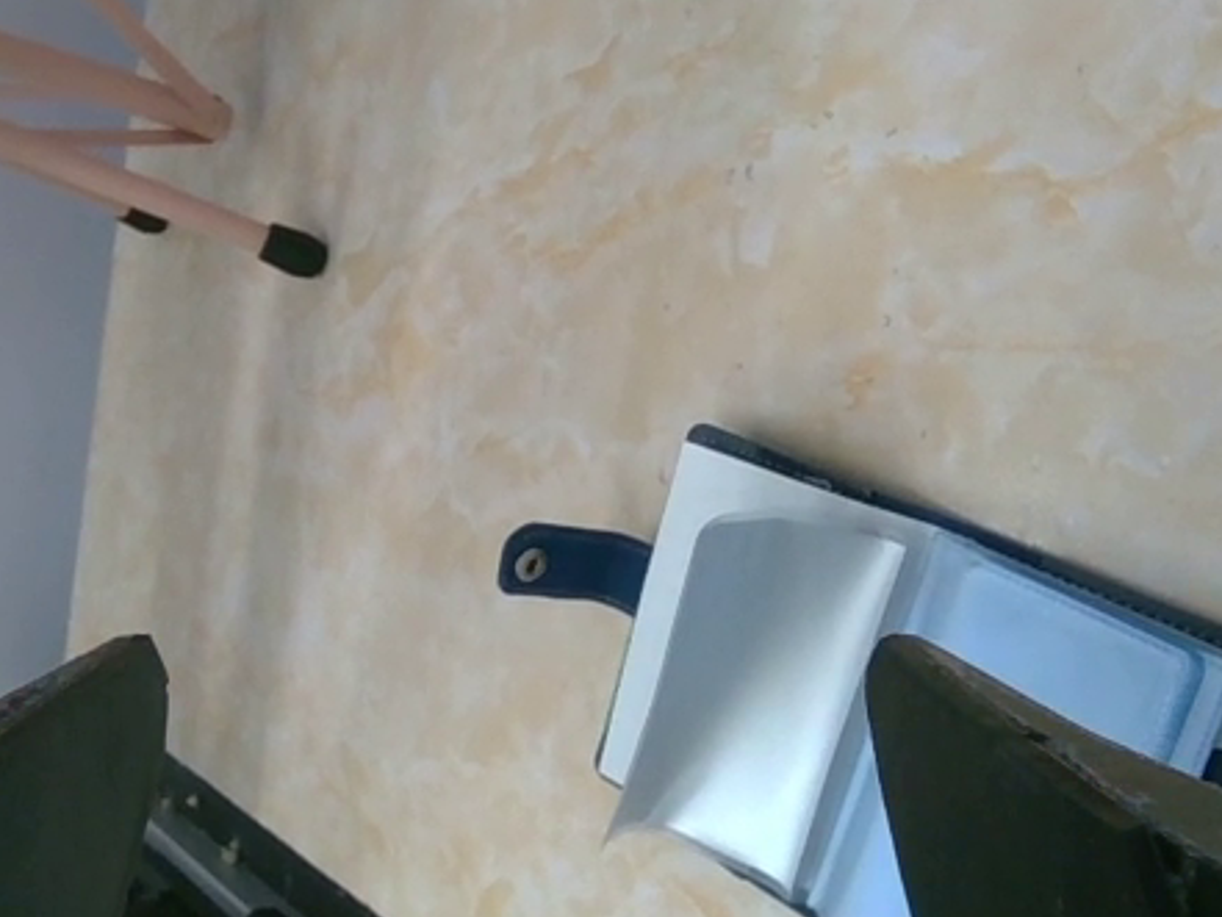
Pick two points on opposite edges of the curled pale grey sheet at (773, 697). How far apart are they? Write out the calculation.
Physical size ≈ 4.4 cm
Opposite edges: (666, 663), (846, 720)
Size in pixels = √((846 - 666)² + (720 - 663)²) = 189 px
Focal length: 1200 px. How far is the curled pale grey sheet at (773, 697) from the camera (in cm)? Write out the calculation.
Depth = focal length · physical size / size in pixels = 1200 · 4.4 / 189 = 27.9 cm
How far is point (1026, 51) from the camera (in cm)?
26.8
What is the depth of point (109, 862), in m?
0.127
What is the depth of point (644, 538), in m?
0.352
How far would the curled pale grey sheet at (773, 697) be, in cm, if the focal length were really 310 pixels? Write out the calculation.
Depth = focal length · physical size / size in pixels = 310 · 4.4 / 189 = 7.2 cm
